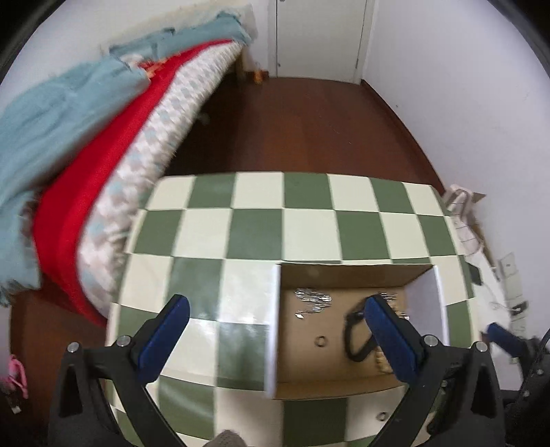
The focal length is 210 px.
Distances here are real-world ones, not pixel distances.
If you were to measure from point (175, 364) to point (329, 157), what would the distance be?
1.09 metres

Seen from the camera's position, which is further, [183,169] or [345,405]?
[183,169]

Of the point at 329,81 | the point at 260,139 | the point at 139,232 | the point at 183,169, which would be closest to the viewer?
the point at 139,232

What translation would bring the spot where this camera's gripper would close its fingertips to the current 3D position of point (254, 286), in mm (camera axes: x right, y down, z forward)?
(-27, 30, 120)

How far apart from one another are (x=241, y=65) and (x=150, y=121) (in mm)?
1690

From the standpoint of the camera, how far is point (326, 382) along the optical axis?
7.33 inches

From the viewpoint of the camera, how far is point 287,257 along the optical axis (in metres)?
0.27

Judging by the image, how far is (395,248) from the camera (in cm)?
27.6

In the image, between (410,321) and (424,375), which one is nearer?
(424,375)

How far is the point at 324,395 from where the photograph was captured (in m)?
0.13

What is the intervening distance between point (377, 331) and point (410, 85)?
161.5 cm

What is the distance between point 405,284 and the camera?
237 millimetres

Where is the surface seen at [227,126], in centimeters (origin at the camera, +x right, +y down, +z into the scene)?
(-31.5, -68.6, 119.8)

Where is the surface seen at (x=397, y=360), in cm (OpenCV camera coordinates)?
(5.1, 5.4, 6.7)

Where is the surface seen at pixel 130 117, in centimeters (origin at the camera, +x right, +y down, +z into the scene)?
(-40.5, -32.0, 41.0)

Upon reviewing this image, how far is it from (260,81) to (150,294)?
2.05 m

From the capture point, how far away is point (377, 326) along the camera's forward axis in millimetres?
91

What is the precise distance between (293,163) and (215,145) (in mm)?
464

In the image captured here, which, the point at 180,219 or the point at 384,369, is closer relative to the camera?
the point at 384,369

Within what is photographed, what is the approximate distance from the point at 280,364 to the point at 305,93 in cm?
186.6

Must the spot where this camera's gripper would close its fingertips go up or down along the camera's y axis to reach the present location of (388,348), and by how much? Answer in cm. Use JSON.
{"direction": "down", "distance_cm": 1.8}

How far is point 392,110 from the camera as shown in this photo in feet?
4.19

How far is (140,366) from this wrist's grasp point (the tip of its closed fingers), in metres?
0.09

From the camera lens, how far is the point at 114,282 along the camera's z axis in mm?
260

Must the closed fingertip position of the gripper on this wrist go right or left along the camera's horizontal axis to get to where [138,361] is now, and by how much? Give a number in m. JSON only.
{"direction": "left", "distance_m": 0.051}

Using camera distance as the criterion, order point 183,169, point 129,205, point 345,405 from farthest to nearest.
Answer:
point 183,169
point 129,205
point 345,405

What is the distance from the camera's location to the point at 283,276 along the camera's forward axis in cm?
21.9
